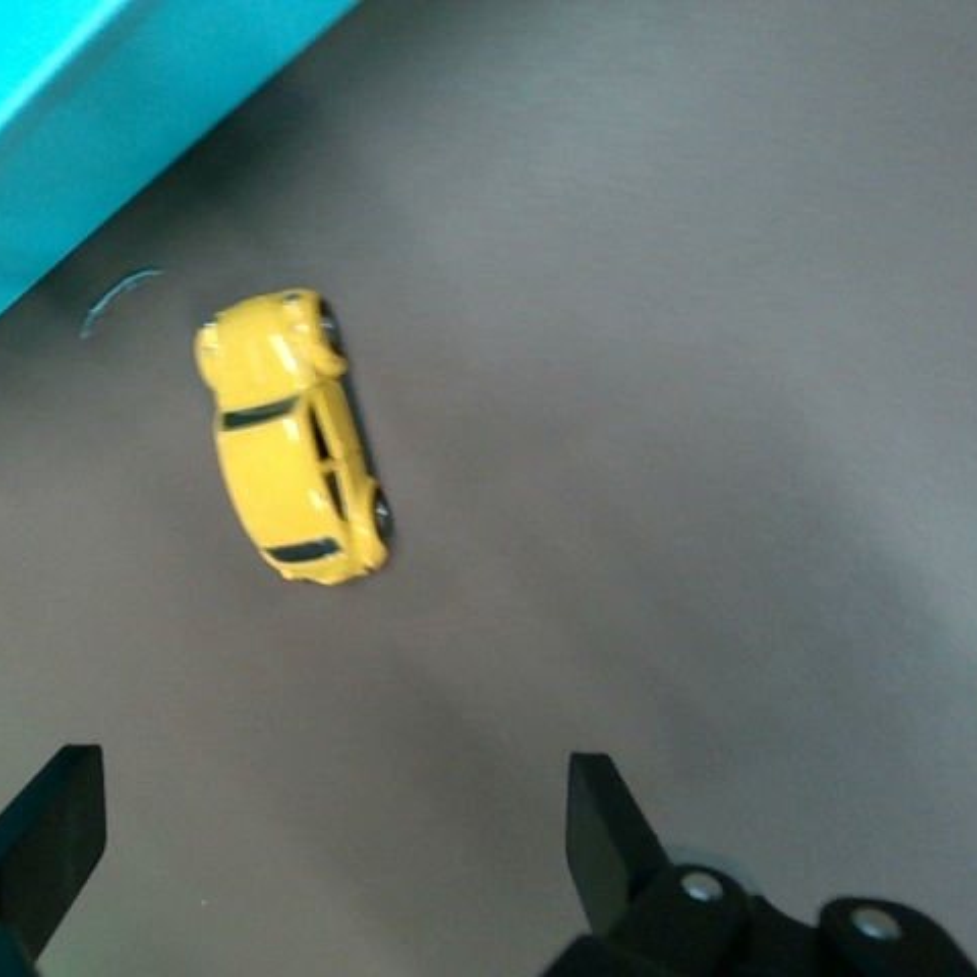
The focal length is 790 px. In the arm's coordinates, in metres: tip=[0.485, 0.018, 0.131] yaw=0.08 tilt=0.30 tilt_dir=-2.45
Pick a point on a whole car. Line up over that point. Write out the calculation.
Whole car: pixel (294, 440)
Where the gripper would land: (452, 567)
Offset right in the picture ≈ -0.047 m
Offset up in the picture ≈ 0.054 m
Picture right, in the arm's axes = (cos(yaw), sin(yaw)) = (cos(0.08), sin(0.08)) = (0.997, 0.080)
Picture up, in the arm's axes = (-sin(yaw), cos(yaw)) = (-0.080, 0.997)
Move = offset right * picture right + offset up * picture up = -0.047 * (0.997, 0.080) + 0.054 * (-0.080, 0.997) = (-0.051, 0.050) m
New position = tip + move = (0.485, 0.018) + (-0.051, 0.050) = (0.434, 0.068) m
Distance to move = sqrt((-0.051)^2 + 0.050^2) = 0.071 m
Lined up before the move (within 0.02 m)? 0.071 >= 0.02, so no
